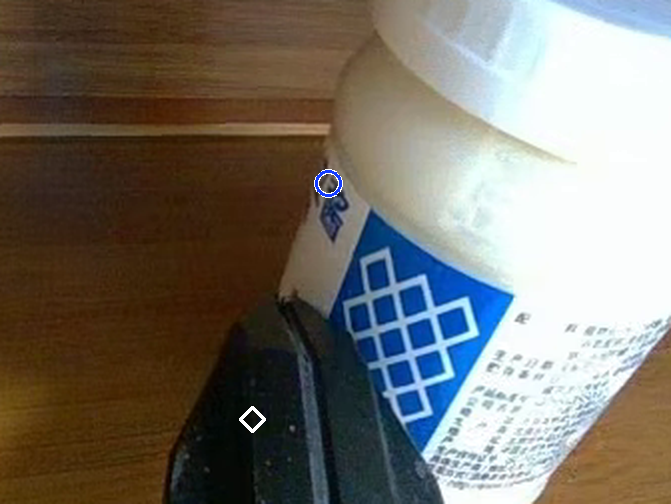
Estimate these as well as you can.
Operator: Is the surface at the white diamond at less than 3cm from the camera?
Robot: Nope
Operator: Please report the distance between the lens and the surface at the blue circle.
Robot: 10.6cm
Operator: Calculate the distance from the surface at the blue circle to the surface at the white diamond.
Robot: 3.8cm
